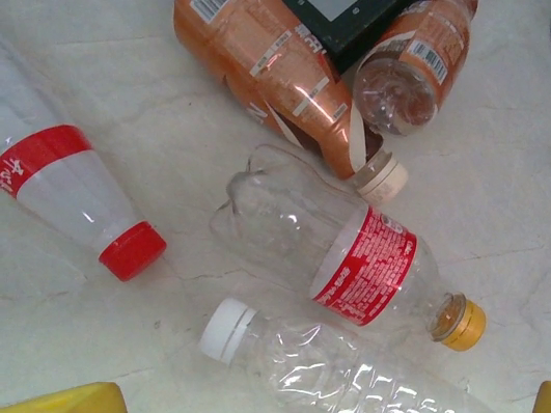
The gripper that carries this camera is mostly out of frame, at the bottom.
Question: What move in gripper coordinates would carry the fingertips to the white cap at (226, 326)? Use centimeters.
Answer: 4.9 left, 4.9 down, 9.5 forward

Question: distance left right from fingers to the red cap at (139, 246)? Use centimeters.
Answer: 9.3 left

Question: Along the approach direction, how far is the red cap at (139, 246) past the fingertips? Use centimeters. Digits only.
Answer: 11.3

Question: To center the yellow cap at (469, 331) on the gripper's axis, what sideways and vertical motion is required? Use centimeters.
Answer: 7.9 right, 6.7 down

